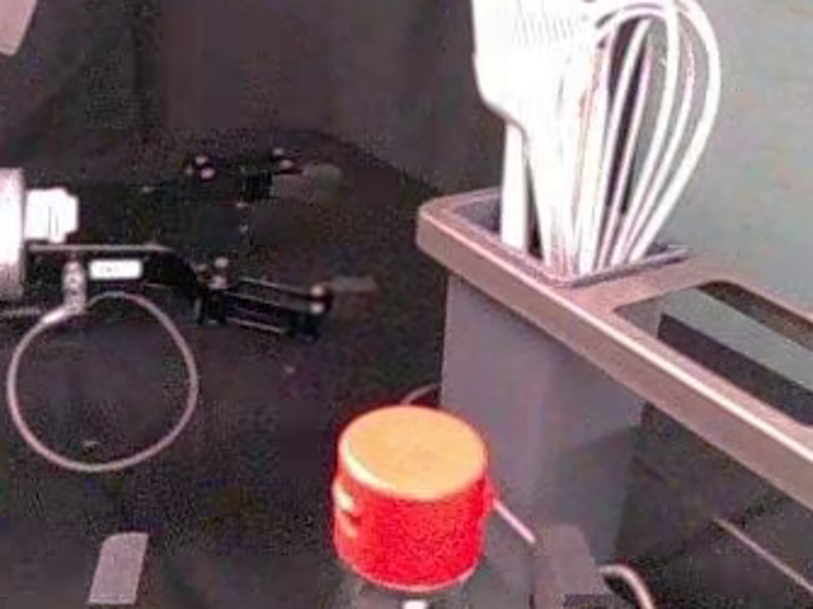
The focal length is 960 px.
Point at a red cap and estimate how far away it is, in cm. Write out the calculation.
Position in the image: (411, 486)
Edges: (413, 408), (413, 588)
Size in the image = 588 - 408 = 180 px
Real size ≈ 3.4 cm
Distance = focal length · real size / size in the image = 960 · 3.4 / 180 = 18.1 cm
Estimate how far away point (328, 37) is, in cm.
90.4
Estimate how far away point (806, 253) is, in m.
0.820
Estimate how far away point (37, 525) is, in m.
0.413
